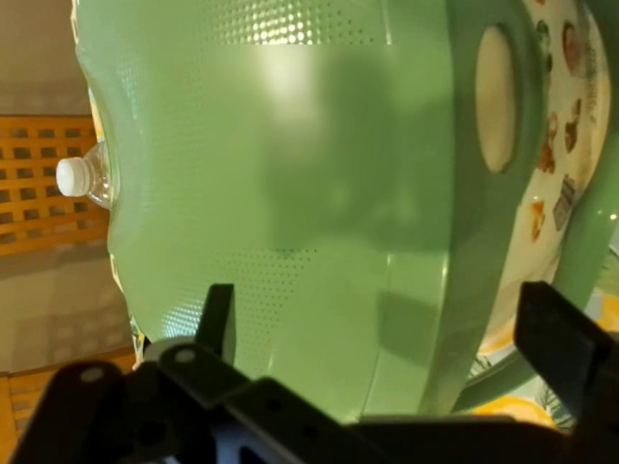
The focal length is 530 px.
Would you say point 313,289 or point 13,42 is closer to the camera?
point 313,289

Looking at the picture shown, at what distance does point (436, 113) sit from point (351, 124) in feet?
0.087

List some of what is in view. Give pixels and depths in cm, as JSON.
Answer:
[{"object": "label", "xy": [569, 126], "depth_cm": 21.7}]

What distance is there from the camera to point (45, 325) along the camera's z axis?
163.0cm

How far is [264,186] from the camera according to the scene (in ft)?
0.625

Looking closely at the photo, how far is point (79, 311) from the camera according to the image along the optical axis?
1.704 meters

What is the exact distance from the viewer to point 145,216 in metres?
0.255

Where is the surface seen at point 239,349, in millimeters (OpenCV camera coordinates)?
(-29, 49, 217)

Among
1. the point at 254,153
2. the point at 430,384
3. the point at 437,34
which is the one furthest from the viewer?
the point at 254,153

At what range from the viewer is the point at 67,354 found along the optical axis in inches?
66.14

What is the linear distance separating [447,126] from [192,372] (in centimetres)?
9.3

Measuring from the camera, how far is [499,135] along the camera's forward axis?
15.9 centimetres

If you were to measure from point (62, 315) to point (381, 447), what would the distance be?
5.870 ft

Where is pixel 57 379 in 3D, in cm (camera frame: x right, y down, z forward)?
(-5.1, 3.0, 10.3)

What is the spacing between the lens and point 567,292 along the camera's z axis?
246 mm

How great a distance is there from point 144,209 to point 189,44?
3.49 inches

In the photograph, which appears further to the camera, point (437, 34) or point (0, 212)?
point (0, 212)

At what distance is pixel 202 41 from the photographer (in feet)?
0.646
